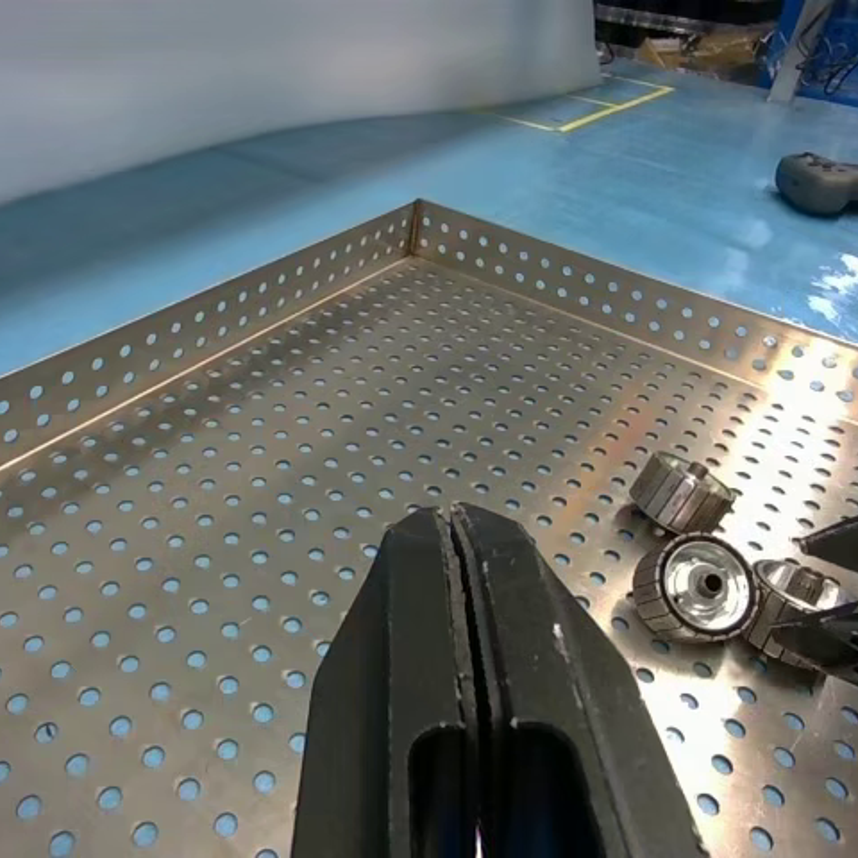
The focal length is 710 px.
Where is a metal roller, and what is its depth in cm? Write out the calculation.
Location: (680, 496)
Edges: (645, 467), (717, 523)
Span in pixels = sqrt((717 - 645)**2 + (523 - 467)**2) = 91 px
Physical span ~ 3.6 cm
Distance from the camera = focal length * physical span / span in pixels = 710 * 3.6 / 91 = 28.1 cm
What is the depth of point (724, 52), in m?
1.204
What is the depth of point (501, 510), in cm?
30.0
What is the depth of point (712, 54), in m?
1.219
